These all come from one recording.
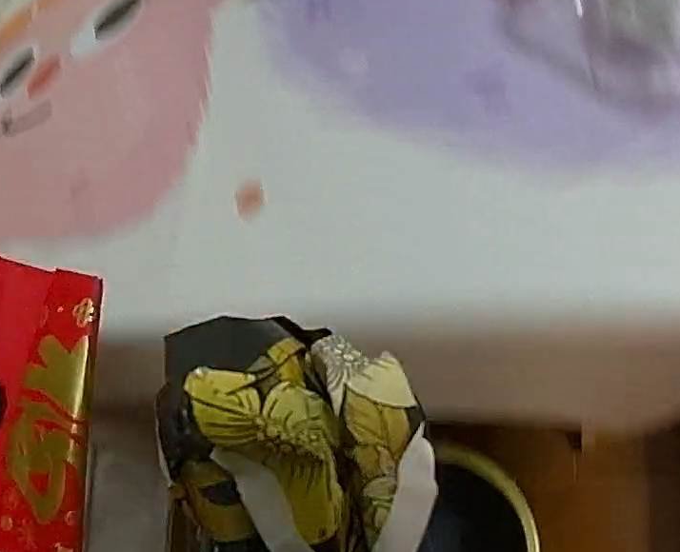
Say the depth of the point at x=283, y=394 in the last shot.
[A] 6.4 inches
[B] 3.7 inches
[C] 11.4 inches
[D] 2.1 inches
[B] 3.7 inches
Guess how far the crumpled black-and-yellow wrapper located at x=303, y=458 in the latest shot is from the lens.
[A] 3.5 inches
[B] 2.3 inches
[A] 3.5 inches
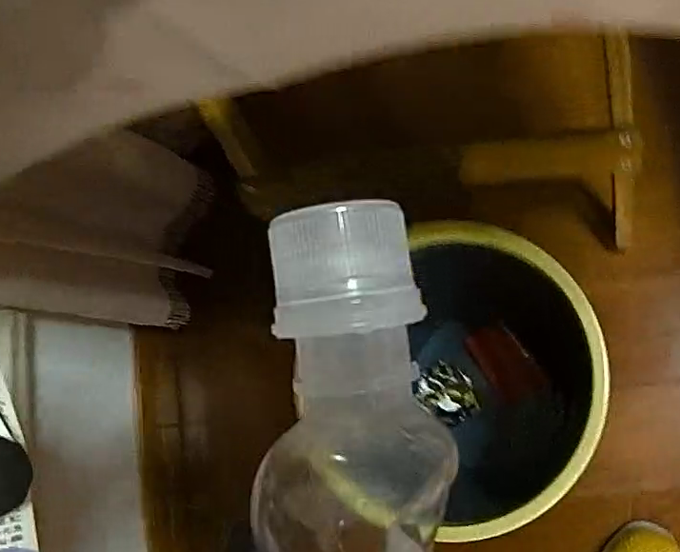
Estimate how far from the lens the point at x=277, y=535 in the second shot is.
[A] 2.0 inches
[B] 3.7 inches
[B] 3.7 inches
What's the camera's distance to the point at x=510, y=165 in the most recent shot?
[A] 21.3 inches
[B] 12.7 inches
[A] 21.3 inches
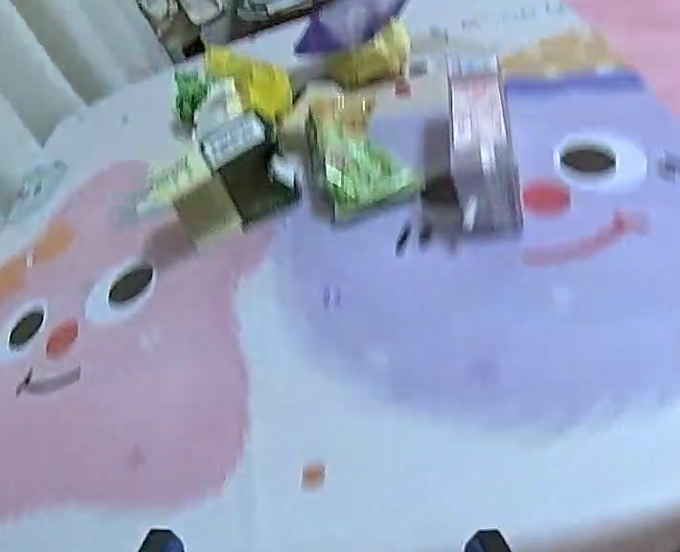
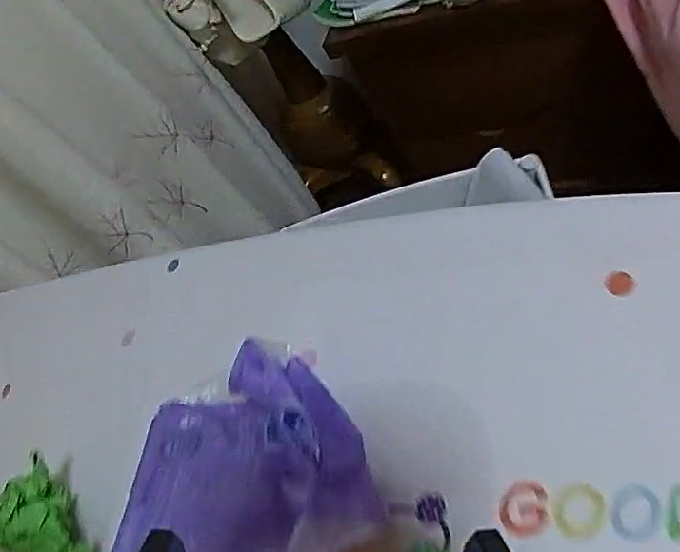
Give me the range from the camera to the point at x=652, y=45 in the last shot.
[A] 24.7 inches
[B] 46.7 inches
[A] 24.7 inches
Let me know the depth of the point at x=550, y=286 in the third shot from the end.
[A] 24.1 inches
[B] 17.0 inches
[B] 17.0 inches
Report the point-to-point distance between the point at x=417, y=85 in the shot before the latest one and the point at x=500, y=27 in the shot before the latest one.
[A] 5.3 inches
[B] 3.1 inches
[A] 5.3 inches
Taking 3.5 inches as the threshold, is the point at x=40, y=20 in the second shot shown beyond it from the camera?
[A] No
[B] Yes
[B] Yes
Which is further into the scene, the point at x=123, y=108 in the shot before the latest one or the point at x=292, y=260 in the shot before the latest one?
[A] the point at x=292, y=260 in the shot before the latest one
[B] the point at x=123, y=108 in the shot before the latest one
[B] the point at x=123, y=108 in the shot before the latest one
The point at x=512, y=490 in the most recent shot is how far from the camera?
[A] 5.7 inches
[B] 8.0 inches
[B] 8.0 inches
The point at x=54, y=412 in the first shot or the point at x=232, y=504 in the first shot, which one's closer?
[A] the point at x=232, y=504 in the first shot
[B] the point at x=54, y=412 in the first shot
[A] the point at x=232, y=504 in the first shot
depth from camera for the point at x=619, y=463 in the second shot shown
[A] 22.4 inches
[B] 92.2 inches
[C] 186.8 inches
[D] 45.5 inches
[A] 22.4 inches
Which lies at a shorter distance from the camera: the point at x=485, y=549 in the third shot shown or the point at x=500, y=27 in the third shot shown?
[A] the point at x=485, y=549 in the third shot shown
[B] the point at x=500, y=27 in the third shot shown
[A] the point at x=485, y=549 in the third shot shown
